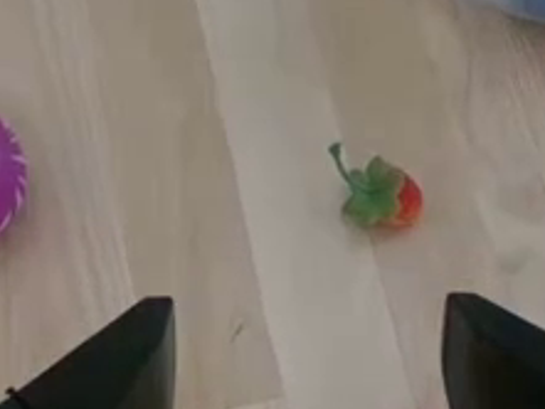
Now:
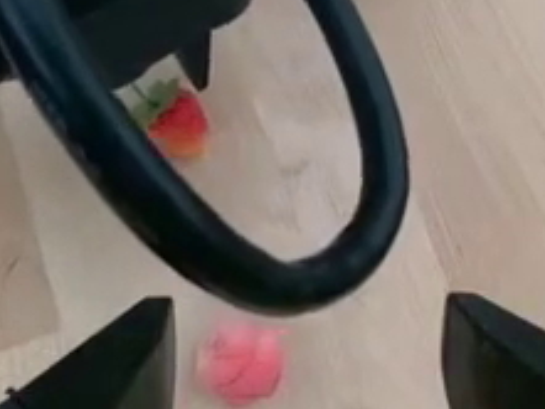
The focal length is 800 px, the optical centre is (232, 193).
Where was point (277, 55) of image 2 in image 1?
[500, 155]
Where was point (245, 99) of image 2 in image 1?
[466, 194]
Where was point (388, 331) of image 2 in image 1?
out of view
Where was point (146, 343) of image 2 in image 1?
on the gripper
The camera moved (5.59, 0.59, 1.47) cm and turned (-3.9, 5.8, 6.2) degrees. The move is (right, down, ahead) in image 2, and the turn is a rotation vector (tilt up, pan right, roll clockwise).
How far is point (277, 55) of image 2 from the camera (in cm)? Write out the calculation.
Same point in image 1: (500, 155)
Lens distortion: small
Corrected for the turn = (500, 155) rotated by (3.9, -5.8, -6.2) degrees = (406, 78)
Disparity in x = 406 - 277 = 129 px
Pixels from centre = 406 - 232 = 174 px
Depth = (focal length × move right - pixels from centre × move ahead) / disparity = (800 × 5.59 - 174 × 1.47) / 129 = (4472 - 255.78) / 129 = 4216.22 / 129 = 32.7 cm
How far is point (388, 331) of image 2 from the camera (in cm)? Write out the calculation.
Same point in image 1: out of view, so can't triangulate
Depth ≈ 29.2 cm
